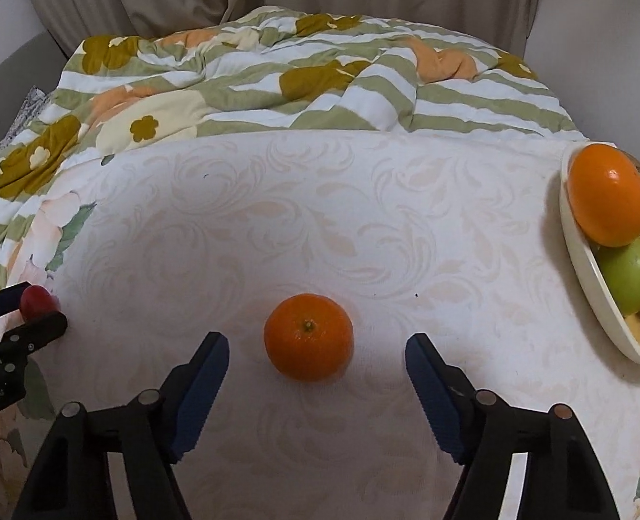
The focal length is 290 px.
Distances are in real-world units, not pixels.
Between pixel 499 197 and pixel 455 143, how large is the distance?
0.185 feet

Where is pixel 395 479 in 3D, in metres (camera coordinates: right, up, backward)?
(0.035, -0.099, -0.102)

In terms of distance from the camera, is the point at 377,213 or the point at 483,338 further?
the point at 377,213

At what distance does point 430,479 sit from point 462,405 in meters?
0.070

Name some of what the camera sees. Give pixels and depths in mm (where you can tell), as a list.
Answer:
- mandarin (309, 337): 106 mm
- counter (410, 233): 160 mm
- fruit bowl (587, 280)

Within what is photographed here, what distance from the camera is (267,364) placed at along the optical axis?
5.16 inches

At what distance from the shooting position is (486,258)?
5.95 inches

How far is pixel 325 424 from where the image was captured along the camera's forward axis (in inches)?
4.60

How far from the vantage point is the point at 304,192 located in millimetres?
177

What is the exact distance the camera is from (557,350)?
0.398 ft

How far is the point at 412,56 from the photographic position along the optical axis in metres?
0.535

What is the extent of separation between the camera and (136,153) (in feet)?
0.701

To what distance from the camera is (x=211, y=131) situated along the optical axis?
1.628 feet

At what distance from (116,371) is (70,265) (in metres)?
0.101

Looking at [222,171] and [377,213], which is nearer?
[377,213]

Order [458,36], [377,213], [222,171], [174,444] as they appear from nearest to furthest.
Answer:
[174,444]
[377,213]
[222,171]
[458,36]

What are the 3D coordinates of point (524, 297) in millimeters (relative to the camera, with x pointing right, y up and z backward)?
(118, -21, -138)
